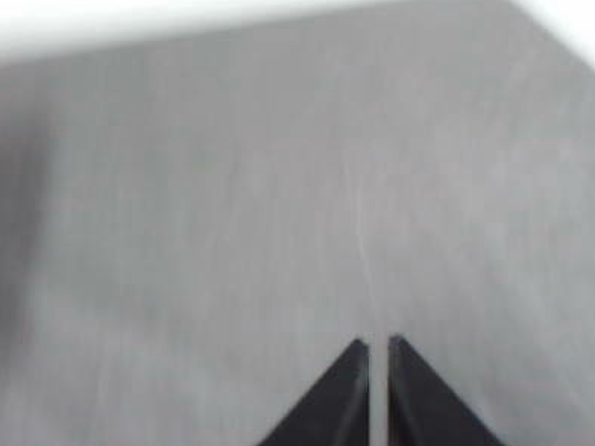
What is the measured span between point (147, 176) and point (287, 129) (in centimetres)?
12.1

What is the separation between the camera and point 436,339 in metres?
0.414

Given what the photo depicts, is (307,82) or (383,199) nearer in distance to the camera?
(383,199)

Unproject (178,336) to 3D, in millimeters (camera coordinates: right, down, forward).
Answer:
(-72, 69, 432)

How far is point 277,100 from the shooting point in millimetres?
624

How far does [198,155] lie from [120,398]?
0.227 metres

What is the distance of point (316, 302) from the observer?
0.443 meters

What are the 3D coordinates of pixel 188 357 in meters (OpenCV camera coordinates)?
(-0.063, 0.079, 0.419)

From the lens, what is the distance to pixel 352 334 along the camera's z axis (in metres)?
0.421

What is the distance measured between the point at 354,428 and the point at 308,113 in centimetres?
52.8

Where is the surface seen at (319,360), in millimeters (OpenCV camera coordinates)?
(13, 81, 410)

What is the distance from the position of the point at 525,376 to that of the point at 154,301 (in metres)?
0.236

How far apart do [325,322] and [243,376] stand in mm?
60

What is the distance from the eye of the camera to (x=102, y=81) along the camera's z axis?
0.663 m

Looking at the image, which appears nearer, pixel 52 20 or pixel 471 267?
pixel 471 267

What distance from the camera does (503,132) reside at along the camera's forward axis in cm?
56.7

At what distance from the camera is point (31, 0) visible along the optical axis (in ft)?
2.246

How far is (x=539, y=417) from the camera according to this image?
1.206 ft

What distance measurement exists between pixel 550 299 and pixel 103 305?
285mm

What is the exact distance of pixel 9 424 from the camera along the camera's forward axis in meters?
0.396

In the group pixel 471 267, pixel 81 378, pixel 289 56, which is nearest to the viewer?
pixel 81 378

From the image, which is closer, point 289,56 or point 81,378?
point 81,378

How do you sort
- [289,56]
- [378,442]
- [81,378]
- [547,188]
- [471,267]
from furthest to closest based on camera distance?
[289,56] → [547,188] → [471,267] → [81,378] → [378,442]
